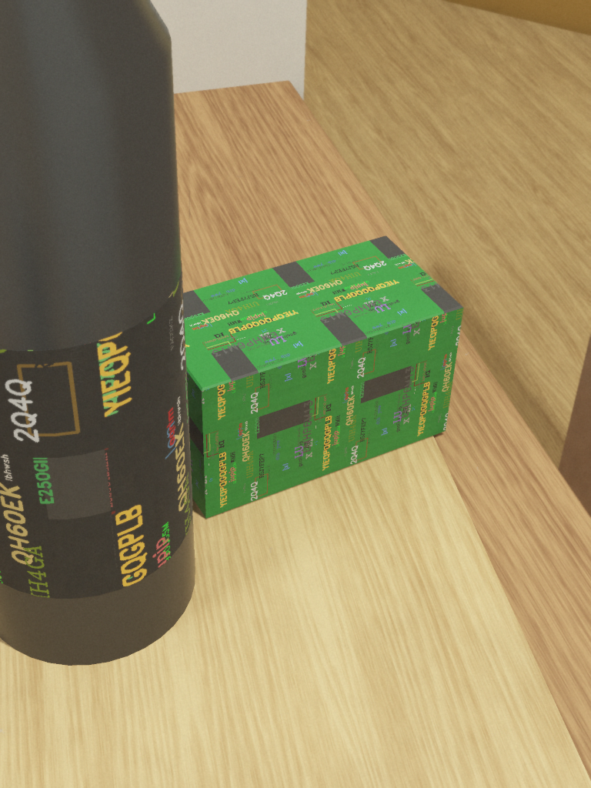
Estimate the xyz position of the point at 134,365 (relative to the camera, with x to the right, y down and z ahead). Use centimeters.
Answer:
(-5.1, -0.9, 37.1)

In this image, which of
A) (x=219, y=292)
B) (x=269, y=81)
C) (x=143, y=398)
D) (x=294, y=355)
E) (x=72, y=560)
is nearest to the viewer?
(x=143, y=398)

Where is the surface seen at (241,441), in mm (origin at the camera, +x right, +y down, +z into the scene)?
(-23, 20, 493)

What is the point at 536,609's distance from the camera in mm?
481

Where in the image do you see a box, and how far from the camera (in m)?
(314,369), 0.489 m

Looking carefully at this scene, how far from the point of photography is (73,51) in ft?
0.997

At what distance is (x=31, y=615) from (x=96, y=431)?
3.82 inches

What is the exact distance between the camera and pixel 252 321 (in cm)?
49.9

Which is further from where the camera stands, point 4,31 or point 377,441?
point 377,441

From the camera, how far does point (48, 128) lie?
0.307 meters

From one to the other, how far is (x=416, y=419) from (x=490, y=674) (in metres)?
0.134

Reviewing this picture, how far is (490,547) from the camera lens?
507 millimetres

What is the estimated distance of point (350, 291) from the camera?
51.8cm

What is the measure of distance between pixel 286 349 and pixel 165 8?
397 mm

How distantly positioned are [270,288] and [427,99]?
2.009 m

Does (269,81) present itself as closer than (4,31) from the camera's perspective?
No

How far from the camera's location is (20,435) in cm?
37.4

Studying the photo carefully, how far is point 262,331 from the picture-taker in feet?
1.621
